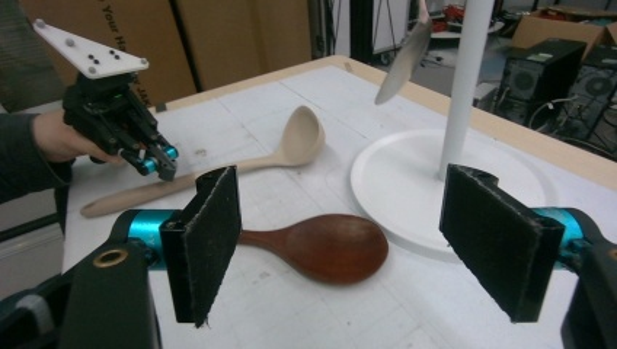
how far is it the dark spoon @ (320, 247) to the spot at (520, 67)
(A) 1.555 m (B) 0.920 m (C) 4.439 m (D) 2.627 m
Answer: (A) 1.555 m
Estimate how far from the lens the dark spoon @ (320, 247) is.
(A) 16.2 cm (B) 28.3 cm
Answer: (B) 28.3 cm
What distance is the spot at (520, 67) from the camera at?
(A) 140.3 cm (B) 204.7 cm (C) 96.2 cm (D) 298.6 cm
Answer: (A) 140.3 cm
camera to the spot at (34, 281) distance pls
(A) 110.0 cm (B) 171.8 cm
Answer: (A) 110.0 cm
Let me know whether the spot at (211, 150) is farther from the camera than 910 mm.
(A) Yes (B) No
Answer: (B) No
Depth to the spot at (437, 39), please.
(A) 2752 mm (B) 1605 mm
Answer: (A) 2752 mm
